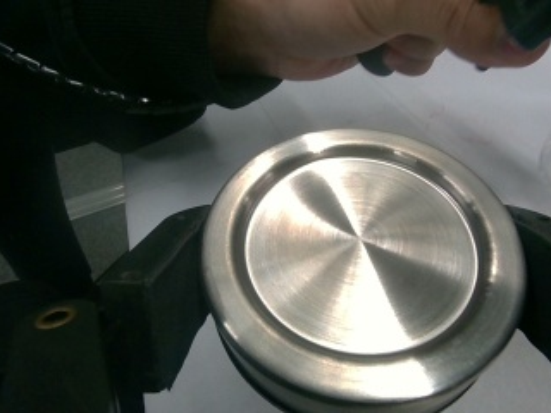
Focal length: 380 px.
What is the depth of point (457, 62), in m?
0.316
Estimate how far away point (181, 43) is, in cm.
16.5
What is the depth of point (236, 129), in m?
0.271
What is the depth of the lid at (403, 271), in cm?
7.4
